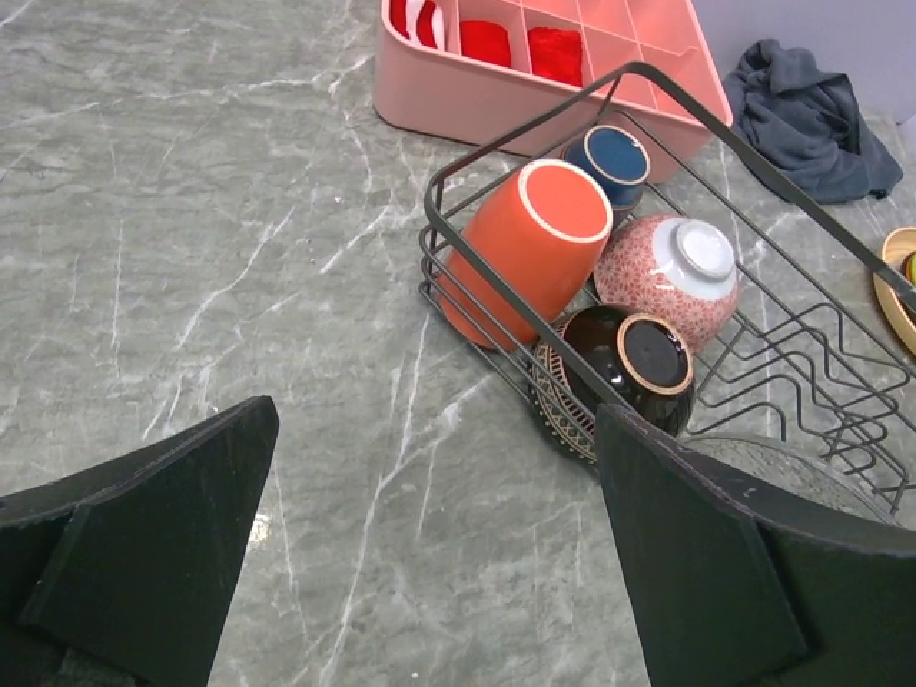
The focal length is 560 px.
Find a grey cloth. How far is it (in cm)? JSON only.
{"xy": [796, 110], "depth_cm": 60.7}
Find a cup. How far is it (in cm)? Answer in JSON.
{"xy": [608, 153], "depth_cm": 36.9}
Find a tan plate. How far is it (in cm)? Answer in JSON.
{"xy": [898, 246], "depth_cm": 59.2}
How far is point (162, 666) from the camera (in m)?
0.094
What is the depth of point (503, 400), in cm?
38.4
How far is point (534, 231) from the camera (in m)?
0.290
